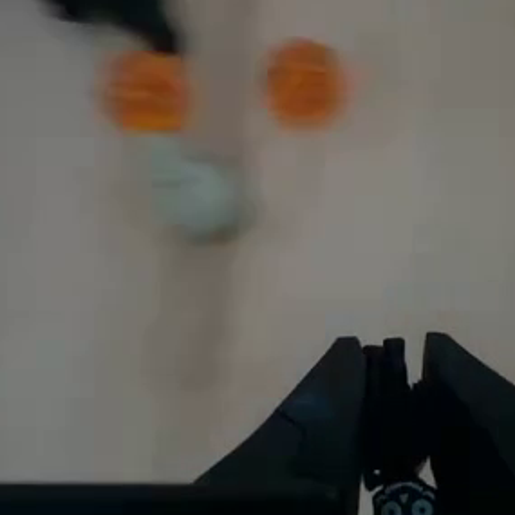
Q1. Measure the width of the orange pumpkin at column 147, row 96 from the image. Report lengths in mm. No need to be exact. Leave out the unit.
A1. 25

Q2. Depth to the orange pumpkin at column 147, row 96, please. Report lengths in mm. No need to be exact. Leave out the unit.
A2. 173

